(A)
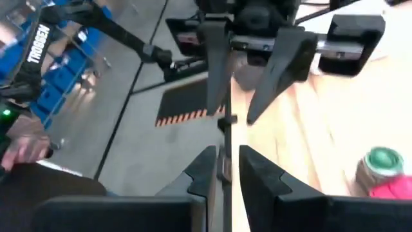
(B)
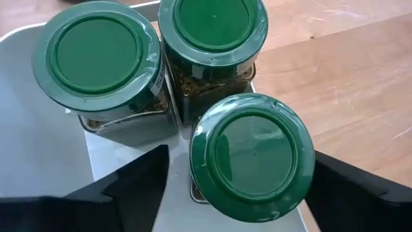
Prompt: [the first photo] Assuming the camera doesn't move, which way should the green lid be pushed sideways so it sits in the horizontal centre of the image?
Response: left

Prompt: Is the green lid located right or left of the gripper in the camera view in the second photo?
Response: left

